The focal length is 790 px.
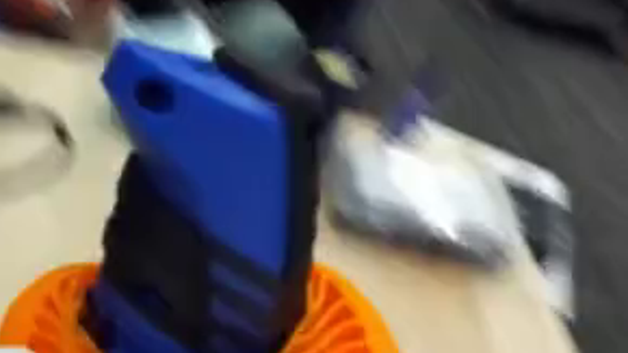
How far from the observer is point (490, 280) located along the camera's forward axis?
810mm

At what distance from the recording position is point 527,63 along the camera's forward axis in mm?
3644

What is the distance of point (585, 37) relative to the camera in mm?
4146

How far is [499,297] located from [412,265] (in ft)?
0.286

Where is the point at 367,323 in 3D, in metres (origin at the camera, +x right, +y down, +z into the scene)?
(0.010, 0.029, 0.156)

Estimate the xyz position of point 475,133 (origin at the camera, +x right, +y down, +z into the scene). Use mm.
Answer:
(555, -147, 2953)

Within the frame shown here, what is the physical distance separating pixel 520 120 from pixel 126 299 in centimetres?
311.4

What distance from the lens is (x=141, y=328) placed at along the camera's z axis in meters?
0.162

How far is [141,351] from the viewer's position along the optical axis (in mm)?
162

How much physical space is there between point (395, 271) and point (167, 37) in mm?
417

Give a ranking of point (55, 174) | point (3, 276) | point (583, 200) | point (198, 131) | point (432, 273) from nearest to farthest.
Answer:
point (198, 131), point (3, 276), point (55, 174), point (432, 273), point (583, 200)

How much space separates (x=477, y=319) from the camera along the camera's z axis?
0.757 metres

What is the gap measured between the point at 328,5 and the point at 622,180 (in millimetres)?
1324

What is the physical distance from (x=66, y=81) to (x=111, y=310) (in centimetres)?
67.7

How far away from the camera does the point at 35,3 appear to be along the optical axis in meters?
0.996

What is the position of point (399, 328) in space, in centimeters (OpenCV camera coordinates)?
(7.3, 13.3, 70.5)

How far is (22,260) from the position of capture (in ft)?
1.923

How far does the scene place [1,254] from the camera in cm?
58.1

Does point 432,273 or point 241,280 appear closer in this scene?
point 241,280

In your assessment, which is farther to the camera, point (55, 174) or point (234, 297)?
point (55, 174)

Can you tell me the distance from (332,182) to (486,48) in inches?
115.82

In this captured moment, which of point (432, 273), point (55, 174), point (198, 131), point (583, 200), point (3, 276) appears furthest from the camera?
point (583, 200)

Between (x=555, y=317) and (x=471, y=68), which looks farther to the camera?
(x=471, y=68)
